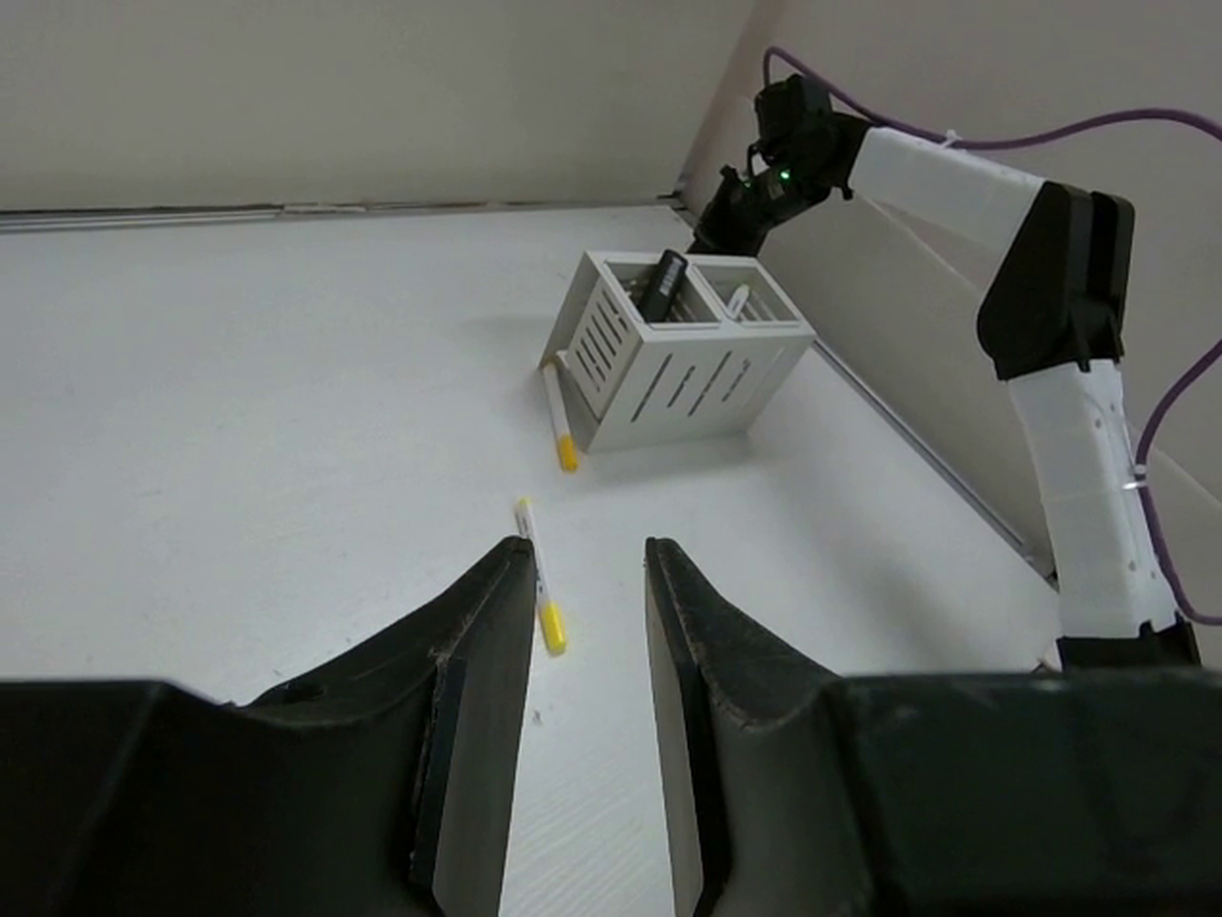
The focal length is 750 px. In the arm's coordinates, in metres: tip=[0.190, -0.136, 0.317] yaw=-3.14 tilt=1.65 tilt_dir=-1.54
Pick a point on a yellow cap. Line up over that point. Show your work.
Yellow cap: pixel (558, 625)
Where the gripper would land: below the image
Error right in the image ≈ 0.081 m
Error up in the image ≈ 0.184 m
Image right, in the arm's axes = (cos(yaw), sin(yaw)) = (cos(-3.14), sin(-3.14)) = (-1.000, -0.002)
Image up, in the arm's axes = (-sin(yaw), cos(yaw)) = (0.002, -1.000)
Move = error right * image right + error up * image up = 0.081 * (-1.000, -0.002) + 0.184 * (0.002, -1.000) = (-0.081, -0.184) m
New position = tip + move = (0.190, -0.136) + (-0.081, -0.184) = (0.109, -0.320) m
Length of the move = sqrt((-0.081)^2 + (-0.184)^2) = 0.201 m
Lined up before the move (within 0.02 m)? 0.201 >= 0.02, so no
